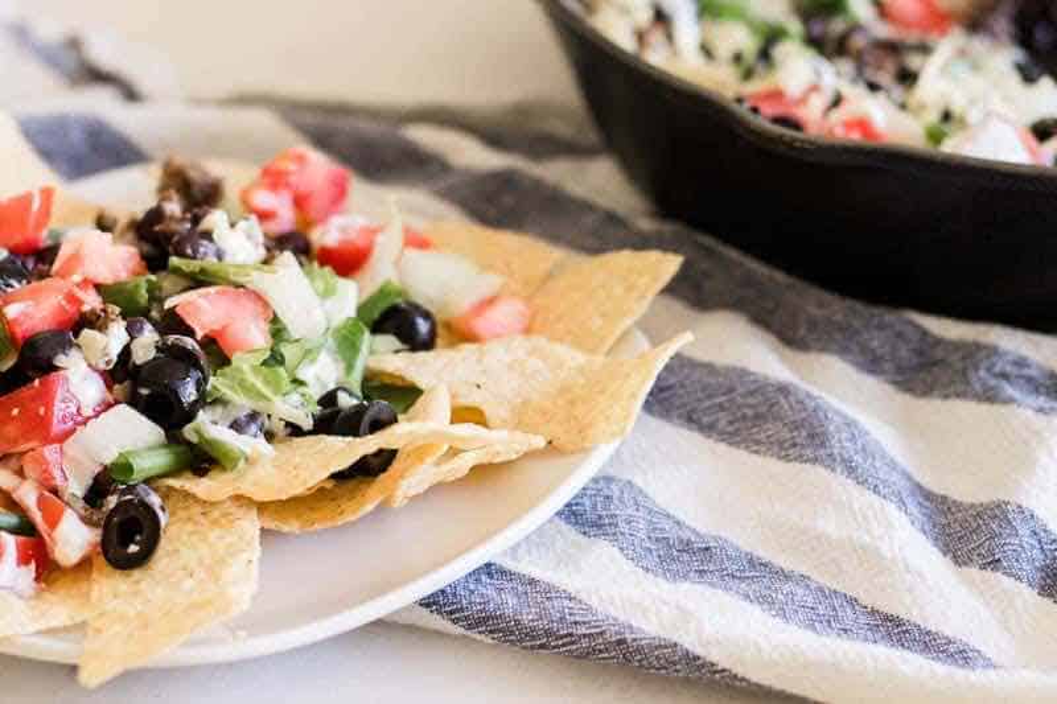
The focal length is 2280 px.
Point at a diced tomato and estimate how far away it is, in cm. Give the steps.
Position in the image: (360, 246)
Edge pixels: (316, 252), (428, 238)
Size in pixels = sqrt((428 - 316)^2 + (252 - 238)^2) = 113 px
Actual size: about 2.3 cm
Distance = focal length * actual size / size in pixels = 2280 * 2.3 / 113 = 46.4 cm
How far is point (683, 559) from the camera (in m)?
0.407
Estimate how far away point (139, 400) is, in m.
0.397
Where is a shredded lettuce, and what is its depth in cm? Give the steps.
Position in the image: (262, 388)
Edge pixels: (217, 370), (311, 411)
Size in pixels = sqrt((311 - 217)^2 + (411 - 370)^2) = 103 px
Actual size: about 1.8 cm
Distance = focal length * actual size / size in pixels = 2280 * 1.8 / 103 = 39.8 cm
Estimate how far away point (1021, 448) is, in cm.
43.1
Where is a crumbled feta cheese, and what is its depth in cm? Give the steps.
Position in the image: (235, 238)
Edge pixels: (202, 218), (264, 255)
Size in pixels = sqrt((264 - 202)^2 + (255 - 218)^2) = 72 px
Actual size: about 1.4 cm
Distance = focal length * actual size / size in pixels = 2280 * 1.4 / 72 = 44.3 cm
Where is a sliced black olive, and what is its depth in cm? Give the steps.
Position in the image: (134, 527)
Edge pixels: (119, 568), (148, 486)
Size in pixels = sqrt((148 - 119)^2 + (568 - 486)^2) = 87 px
Actual size: about 1.4 cm
Distance = focal length * actual size / size in pixels = 2280 * 1.4 / 87 = 36.7 cm
